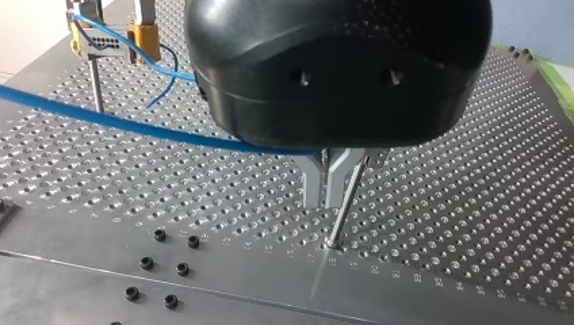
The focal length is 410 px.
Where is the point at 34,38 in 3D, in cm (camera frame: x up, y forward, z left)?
(50.1, 150.9, 94.3)

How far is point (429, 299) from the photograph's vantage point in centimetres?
36.8

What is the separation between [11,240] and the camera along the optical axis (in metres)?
0.341

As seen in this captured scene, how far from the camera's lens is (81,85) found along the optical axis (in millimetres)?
523

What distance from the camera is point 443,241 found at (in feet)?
1.390

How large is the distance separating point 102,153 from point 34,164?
0.062 m

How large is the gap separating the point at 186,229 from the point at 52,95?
26.8cm

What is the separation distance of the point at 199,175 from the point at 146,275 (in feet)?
0.429

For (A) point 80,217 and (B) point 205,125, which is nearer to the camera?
(A) point 80,217

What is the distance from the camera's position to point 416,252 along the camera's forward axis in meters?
0.407

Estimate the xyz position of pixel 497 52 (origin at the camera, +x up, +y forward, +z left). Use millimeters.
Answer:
(255, 856, -427)

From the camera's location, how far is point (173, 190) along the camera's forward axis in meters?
0.416

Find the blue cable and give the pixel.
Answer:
[136,125]

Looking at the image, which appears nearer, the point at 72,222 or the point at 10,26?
the point at 72,222

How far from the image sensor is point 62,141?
44.2 centimetres

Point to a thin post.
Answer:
(345,203)

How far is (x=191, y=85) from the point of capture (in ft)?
1.848

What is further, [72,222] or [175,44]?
[175,44]

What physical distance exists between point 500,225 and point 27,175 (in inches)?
19.31
